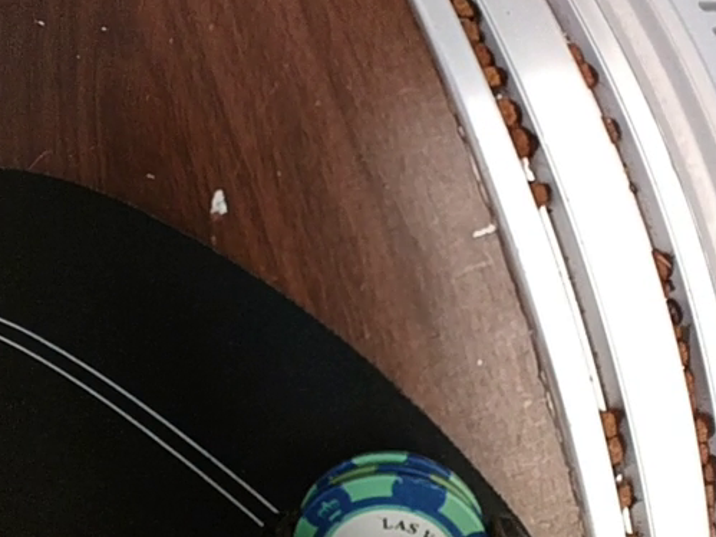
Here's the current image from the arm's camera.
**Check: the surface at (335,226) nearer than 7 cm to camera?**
No.

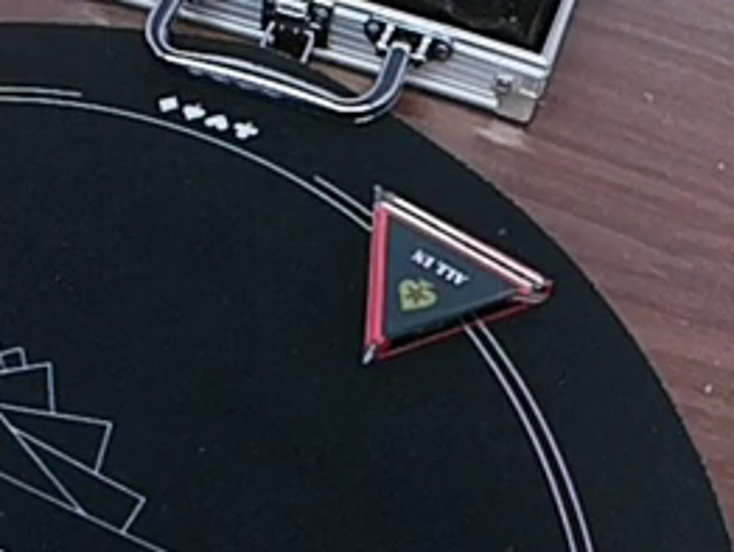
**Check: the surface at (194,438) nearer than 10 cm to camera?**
No.

